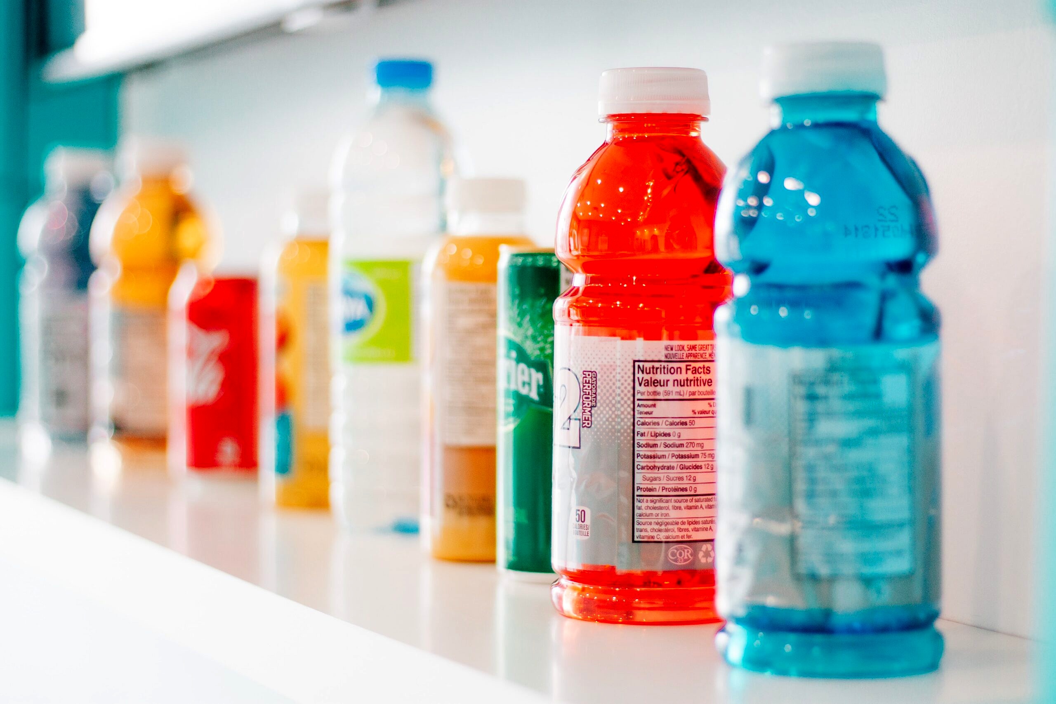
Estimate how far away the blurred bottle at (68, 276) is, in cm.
160.2
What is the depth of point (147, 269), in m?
1.457
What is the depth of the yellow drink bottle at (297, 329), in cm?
125.6
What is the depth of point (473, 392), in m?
1.106
